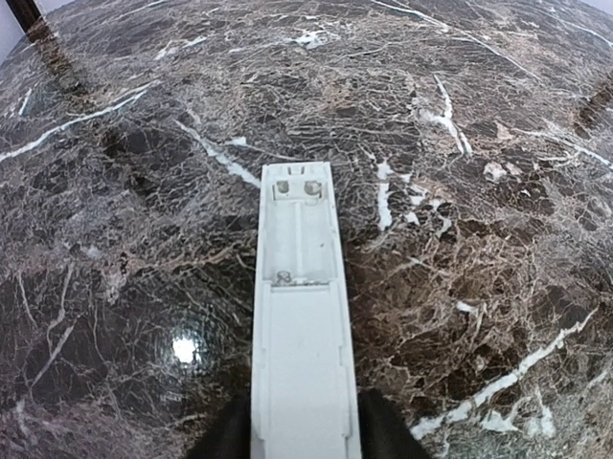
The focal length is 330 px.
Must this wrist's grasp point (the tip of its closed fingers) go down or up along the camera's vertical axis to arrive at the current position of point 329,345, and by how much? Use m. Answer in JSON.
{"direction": "up", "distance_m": 0.021}

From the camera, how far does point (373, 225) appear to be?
149 millimetres

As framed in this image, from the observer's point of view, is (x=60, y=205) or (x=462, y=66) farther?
(x=462, y=66)

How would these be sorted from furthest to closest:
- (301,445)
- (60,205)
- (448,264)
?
(60,205) → (448,264) → (301,445)

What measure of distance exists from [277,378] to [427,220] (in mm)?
104

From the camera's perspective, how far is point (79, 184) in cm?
16.8

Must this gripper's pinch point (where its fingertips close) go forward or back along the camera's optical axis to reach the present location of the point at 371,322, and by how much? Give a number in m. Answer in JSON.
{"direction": "forward", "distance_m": 0.038}

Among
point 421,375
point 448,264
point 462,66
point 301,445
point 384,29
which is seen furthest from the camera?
point 384,29

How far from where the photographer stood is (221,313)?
134 millimetres

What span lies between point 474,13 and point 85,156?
14.13 inches

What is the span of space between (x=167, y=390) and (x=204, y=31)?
0.847 feet

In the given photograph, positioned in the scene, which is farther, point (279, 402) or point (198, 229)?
point (198, 229)

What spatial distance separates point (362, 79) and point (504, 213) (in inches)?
4.67

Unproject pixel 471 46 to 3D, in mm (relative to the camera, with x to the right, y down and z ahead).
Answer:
(142, -151, 215)

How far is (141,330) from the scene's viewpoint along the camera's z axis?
131 mm

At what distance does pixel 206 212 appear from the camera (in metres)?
0.155

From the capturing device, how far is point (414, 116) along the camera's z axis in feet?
0.585

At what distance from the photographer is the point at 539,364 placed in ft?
0.378

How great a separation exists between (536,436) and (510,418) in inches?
0.76

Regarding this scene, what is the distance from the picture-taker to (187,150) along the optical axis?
173 millimetres

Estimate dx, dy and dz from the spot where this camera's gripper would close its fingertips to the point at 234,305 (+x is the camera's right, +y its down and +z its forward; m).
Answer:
(-0.030, -0.022, 0.043)

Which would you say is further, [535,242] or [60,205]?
[60,205]

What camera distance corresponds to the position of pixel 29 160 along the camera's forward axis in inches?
7.16

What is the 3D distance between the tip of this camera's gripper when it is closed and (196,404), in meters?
0.053

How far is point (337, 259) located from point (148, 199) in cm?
10.8

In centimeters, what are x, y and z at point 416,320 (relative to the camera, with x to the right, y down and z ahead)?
(5.0, 3.8, 12.9)

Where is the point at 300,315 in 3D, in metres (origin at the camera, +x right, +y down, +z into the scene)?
(0.000, 0.025, 0.096)
